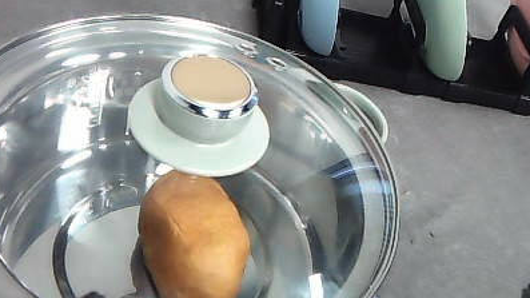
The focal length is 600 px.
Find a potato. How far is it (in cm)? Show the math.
Pixel: (194, 238)
Edge pixels: (146, 263), (241, 220)
Apparent size = sqrt((241 - 146)^2 + (263 - 220)^2) = 104 px
Physical size ≈ 6.1 cm
Distance from the camera = focal length * physical size / apparent size = 600 * 6.1 / 104 = 35.2 cm
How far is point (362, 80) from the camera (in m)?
0.669
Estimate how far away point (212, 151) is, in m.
0.293
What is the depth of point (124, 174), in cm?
42.3
